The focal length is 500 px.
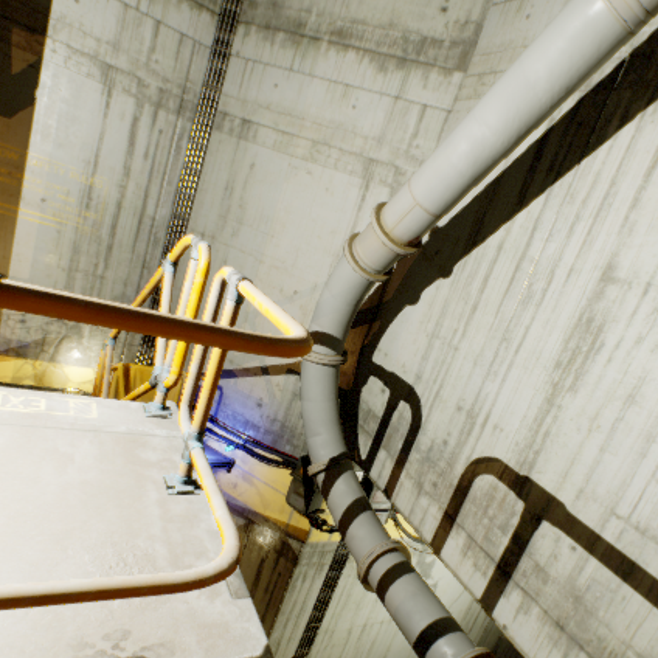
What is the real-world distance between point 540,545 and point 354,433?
326 cm

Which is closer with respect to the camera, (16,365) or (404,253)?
(404,253)

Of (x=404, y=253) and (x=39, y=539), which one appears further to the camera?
(x=404, y=253)

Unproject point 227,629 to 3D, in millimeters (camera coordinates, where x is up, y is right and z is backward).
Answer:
(-1307, -439, -2068)

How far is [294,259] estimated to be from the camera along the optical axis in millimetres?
7754

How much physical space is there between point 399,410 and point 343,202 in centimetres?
312

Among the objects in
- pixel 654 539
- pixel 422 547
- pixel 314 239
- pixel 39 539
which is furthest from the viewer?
pixel 422 547

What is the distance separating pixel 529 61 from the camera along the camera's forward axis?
3.85m

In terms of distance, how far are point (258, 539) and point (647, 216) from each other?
721cm

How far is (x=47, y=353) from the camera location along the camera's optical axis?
28.3 ft

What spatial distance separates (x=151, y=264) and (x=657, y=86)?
7477 millimetres

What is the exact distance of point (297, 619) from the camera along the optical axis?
8282mm

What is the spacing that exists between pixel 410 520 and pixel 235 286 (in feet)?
13.7

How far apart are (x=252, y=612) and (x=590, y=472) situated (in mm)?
3110

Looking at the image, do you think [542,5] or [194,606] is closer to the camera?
[194,606]

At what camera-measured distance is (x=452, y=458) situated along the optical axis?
532 cm

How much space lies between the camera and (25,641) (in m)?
1.77

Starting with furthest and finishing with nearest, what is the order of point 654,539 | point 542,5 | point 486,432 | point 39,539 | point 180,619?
1. point 542,5
2. point 486,432
3. point 654,539
4. point 39,539
5. point 180,619

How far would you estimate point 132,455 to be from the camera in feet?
10.4

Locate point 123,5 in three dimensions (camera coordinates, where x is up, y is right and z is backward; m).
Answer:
(4.49, -2.85, -7.69)

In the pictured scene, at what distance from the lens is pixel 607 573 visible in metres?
3.64

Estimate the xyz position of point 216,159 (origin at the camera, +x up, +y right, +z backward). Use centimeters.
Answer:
(266, -176, -837)

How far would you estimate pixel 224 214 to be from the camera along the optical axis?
8330 millimetres
